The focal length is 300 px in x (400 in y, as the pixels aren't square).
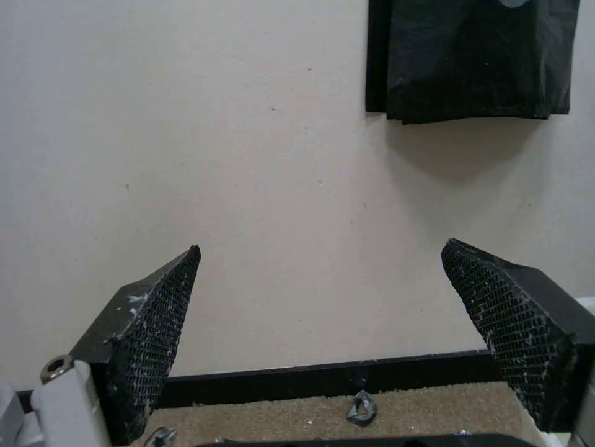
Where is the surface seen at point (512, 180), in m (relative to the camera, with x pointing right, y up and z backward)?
(0.371, 0.057, -0.520)

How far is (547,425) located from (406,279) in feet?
1.64

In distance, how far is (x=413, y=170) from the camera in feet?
1.69

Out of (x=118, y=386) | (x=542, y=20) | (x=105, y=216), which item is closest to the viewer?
(x=118, y=386)

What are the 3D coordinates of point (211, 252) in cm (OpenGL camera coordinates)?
(-15.7, -3.7, -54.6)

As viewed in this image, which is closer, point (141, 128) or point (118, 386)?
point (118, 386)

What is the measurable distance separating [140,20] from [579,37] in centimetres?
67.2

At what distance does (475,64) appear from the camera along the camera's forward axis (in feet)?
1.33

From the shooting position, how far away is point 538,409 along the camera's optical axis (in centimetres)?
8.6

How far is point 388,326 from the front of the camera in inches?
23.11

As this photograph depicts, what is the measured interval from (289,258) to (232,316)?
14.1cm

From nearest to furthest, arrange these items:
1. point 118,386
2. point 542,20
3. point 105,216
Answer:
point 118,386 < point 542,20 < point 105,216

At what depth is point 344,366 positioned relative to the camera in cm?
59.8

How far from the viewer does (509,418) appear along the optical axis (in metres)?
0.53

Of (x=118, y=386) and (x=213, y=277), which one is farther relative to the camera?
(x=213, y=277)

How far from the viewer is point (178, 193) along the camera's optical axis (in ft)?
1.71

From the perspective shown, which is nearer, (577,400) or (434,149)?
(577,400)

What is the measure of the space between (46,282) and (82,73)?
0.983 ft

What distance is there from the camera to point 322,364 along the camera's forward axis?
0.60 m

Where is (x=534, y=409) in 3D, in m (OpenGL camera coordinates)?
(0.069, -0.040, -0.087)

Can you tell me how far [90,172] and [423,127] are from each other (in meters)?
0.56

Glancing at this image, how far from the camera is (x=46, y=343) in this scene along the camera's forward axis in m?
0.59

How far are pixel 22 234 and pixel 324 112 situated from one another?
559 millimetres
